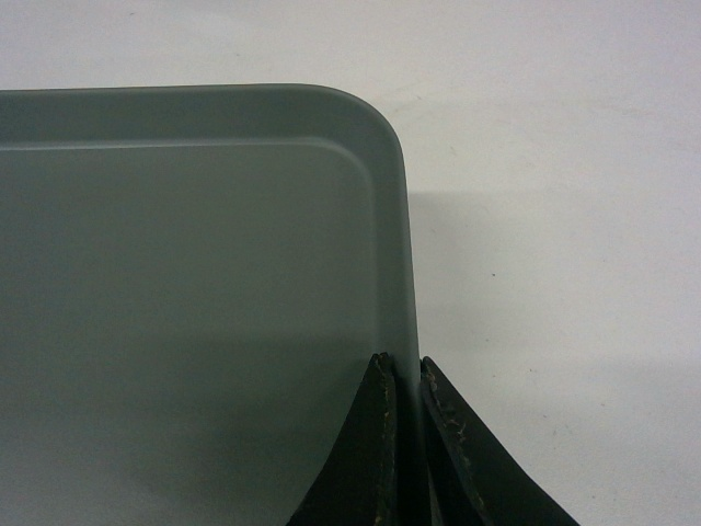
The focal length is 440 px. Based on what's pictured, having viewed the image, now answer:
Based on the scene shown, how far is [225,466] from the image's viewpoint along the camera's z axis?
0.09 m

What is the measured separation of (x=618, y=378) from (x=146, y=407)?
15.2 cm

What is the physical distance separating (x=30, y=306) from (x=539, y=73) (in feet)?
0.92

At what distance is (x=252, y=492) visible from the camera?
9.2 cm

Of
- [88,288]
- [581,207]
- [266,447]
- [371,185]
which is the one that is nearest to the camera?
[266,447]

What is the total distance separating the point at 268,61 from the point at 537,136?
0.556ft

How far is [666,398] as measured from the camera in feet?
0.50

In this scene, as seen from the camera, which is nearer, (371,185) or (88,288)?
(88,288)

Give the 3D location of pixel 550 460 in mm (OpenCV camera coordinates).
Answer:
(62, 61, 140)

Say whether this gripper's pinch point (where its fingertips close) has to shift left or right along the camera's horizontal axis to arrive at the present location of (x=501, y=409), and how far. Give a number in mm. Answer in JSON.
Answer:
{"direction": "right", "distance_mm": 40}

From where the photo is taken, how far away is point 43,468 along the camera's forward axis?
0.09m

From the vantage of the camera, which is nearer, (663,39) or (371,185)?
(371,185)

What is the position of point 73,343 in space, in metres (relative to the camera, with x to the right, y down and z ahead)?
(-0.072, 0.018, 0.111)

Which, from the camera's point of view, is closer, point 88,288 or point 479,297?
point 88,288

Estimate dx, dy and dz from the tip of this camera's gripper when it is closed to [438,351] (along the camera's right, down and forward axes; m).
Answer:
(0.020, 0.007, 0.060)

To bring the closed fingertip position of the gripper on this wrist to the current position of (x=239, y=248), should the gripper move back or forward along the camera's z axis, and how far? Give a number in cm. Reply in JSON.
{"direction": "forward", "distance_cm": 2.5}

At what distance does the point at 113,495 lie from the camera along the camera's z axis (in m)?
0.09

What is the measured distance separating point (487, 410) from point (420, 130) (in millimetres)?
154

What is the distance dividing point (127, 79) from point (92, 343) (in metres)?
0.22

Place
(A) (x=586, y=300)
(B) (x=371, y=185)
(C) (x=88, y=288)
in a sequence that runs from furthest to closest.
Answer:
(A) (x=586, y=300) > (B) (x=371, y=185) > (C) (x=88, y=288)

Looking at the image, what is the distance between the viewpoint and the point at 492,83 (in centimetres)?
26.2

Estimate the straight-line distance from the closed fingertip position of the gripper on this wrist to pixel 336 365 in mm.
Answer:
16

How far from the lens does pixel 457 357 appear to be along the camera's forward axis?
0.16 m

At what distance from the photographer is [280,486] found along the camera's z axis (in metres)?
0.09

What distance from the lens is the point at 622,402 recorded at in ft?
0.49

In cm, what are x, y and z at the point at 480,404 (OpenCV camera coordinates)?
(4.2, 4.6, 15.1)

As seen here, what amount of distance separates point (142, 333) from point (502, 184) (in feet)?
0.57
